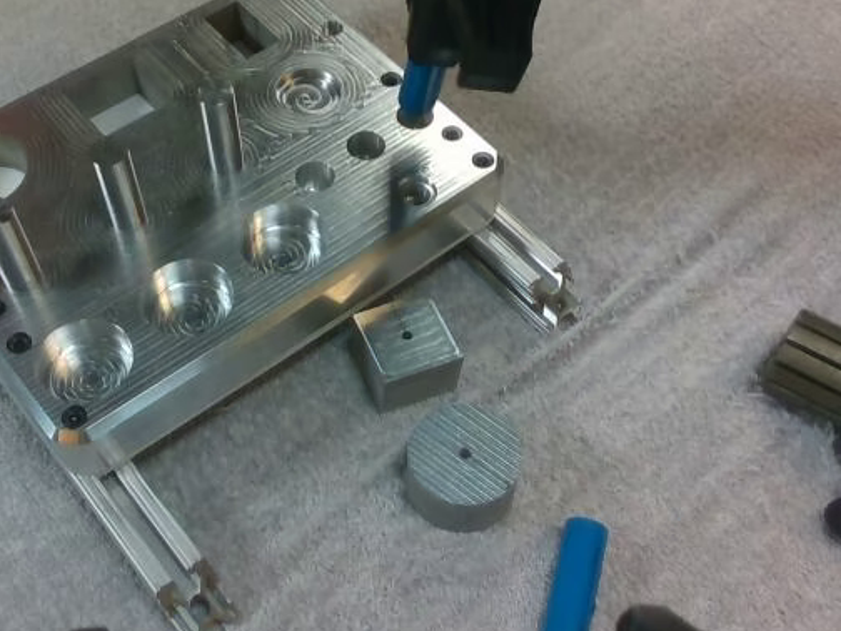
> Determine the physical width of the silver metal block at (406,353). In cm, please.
roughly 4.4 centimeters
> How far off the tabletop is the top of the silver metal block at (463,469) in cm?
roughly 2.9 centimeters
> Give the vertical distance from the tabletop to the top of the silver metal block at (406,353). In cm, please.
roughly 2.9 centimeters
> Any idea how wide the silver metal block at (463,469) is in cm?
roughly 4.5 centimeters
